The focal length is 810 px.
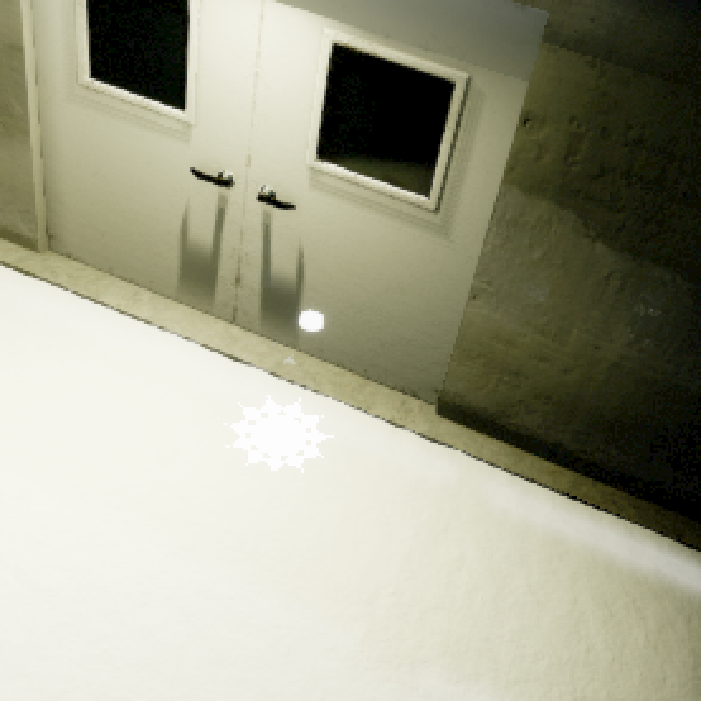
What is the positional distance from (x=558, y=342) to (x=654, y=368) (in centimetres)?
54

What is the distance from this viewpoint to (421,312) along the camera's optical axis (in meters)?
4.88

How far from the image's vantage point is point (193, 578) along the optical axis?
3.97 m

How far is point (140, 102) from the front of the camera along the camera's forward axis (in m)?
4.94

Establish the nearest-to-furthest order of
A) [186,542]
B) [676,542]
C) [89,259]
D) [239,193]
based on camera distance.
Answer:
[186,542] → [676,542] → [239,193] → [89,259]

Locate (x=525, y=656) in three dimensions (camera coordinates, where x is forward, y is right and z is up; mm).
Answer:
(3848, 852, -1463)

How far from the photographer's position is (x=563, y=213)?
4.10 m

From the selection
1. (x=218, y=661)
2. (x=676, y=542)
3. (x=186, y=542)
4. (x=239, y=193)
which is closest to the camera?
(x=218, y=661)

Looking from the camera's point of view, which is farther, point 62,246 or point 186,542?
point 62,246

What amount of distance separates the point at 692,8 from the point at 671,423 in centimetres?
221

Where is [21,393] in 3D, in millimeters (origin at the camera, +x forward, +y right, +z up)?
(4806, -1845, -239)

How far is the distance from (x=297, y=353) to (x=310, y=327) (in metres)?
1.24

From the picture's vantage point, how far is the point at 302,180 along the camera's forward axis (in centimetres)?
476

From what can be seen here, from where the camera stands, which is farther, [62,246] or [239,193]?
[62,246]

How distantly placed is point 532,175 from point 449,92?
0.61 m

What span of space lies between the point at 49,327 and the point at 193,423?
1250 mm

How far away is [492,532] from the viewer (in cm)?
446

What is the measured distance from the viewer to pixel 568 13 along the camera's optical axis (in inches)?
142

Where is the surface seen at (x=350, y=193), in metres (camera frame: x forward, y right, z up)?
(4.66, 0.02, 0.91)

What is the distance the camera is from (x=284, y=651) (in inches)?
147

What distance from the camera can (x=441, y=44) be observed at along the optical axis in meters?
4.00

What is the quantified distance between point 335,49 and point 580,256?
1.70 metres

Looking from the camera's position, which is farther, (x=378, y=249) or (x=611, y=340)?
(x=378, y=249)
